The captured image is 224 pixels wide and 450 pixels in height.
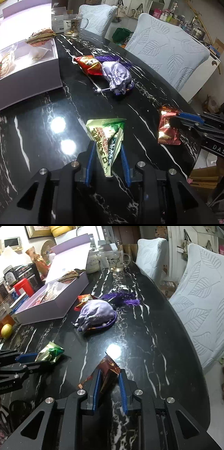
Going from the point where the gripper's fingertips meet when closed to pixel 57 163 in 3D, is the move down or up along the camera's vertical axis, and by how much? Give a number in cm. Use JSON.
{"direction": "down", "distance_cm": 2.0}

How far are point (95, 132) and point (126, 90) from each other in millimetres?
100

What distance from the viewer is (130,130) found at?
0.152 meters

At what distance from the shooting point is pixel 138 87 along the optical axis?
21.6 centimetres

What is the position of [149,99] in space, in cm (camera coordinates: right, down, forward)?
(7.6, -2.6, 20.2)

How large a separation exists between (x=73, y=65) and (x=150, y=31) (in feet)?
1.674

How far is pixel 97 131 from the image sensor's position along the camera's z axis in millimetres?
121

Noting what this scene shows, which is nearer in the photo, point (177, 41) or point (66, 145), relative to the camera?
point (66, 145)

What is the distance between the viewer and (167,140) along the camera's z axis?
0.149 meters

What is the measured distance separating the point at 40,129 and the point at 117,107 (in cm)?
12.3

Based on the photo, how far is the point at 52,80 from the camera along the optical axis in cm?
15.1

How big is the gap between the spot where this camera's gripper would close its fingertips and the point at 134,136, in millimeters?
43

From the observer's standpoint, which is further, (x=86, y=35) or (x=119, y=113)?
(x=86, y=35)

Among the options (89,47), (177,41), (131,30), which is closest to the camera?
(89,47)

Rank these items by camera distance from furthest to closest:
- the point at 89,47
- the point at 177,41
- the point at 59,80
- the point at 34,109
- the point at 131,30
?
the point at 131,30, the point at 177,41, the point at 89,47, the point at 59,80, the point at 34,109

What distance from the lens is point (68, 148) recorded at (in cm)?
11.7

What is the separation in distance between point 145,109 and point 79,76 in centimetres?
14.0

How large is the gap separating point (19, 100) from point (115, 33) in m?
2.179

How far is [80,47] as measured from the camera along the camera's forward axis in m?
0.285

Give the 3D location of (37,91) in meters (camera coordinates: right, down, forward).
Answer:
(-0.126, -0.037, 0.146)

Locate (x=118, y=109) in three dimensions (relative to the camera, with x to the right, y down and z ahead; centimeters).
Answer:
(1.1, -0.4, 16.9)

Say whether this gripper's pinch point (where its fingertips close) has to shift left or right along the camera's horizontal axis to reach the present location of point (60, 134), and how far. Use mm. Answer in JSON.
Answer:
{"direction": "left", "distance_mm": 60}

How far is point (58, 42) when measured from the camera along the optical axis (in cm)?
29.5

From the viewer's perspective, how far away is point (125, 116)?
6.45 inches

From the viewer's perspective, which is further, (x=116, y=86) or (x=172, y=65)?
(x=172, y=65)

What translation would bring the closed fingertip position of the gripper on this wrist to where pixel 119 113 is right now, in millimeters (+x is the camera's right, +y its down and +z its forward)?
(18, -38, 36)

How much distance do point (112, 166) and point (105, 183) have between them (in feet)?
0.077
